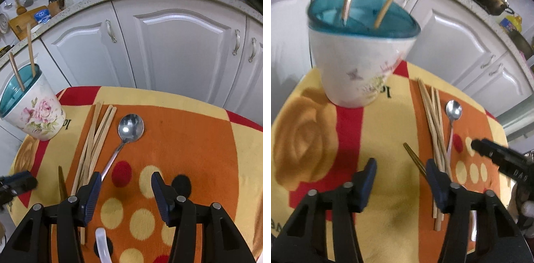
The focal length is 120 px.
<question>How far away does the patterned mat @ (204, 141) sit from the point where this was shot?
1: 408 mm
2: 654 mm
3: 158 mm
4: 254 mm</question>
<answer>3</answer>
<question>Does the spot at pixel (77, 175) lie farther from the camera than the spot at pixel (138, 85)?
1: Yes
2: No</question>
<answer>2</answer>
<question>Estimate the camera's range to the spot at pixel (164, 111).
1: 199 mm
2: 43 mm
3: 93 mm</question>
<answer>1</answer>
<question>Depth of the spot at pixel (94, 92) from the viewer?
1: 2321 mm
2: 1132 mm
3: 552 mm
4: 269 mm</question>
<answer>4</answer>
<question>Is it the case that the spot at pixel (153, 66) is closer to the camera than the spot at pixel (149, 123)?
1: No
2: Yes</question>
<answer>1</answer>
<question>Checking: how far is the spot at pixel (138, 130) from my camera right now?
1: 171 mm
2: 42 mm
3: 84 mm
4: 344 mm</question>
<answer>1</answer>
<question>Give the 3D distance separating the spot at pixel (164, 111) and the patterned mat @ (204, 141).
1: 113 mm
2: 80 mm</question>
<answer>2</answer>
